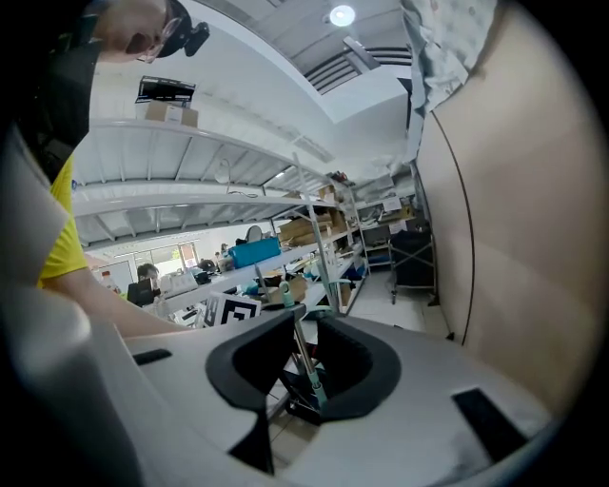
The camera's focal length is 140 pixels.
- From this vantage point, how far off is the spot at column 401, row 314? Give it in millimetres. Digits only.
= 1322
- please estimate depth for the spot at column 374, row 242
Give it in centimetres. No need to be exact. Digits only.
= 269
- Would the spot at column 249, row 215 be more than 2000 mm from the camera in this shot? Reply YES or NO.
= NO
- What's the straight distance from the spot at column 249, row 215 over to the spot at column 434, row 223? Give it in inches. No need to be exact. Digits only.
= 70
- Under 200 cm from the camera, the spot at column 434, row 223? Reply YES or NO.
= YES
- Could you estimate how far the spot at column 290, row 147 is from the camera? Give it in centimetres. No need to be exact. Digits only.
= 244
